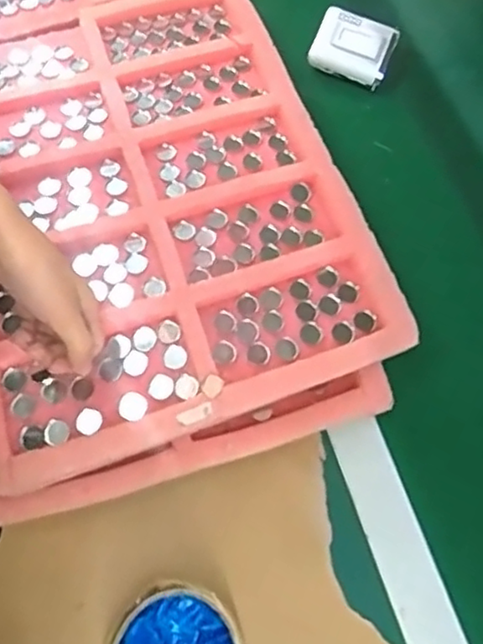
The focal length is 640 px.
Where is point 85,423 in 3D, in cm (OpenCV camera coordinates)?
(-11.2, 6.9, 48.3)

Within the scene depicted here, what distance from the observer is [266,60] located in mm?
591

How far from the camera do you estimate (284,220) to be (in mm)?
552

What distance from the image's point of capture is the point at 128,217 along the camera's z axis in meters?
0.535

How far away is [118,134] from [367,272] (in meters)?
0.252

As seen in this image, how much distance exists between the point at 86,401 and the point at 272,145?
27.8 cm

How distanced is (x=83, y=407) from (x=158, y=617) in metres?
0.144

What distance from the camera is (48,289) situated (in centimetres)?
40.3

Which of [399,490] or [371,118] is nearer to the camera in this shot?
[399,490]

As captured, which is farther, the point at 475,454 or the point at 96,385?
the point at 475,454

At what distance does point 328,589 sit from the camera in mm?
513

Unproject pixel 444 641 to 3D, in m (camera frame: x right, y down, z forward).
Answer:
(0.145, 0.220, 0.510)

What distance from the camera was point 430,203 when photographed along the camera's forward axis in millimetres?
651

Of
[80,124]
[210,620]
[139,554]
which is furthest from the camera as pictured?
[80,124]

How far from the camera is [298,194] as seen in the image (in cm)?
56.1

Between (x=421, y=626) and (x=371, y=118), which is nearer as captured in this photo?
(x=421, y=626)

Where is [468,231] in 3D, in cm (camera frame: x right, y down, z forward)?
(22.8, -9.3, 63.6)

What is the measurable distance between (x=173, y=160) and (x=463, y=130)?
11.92 inches

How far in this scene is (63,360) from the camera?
440 millimetres

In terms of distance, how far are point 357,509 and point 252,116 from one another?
1.136 feet

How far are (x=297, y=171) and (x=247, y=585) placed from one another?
0.325 meters

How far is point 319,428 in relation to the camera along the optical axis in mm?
528

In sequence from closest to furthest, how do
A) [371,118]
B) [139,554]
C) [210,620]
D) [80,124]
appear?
[210,620] → [139,554] → [80,124] → [371,118]
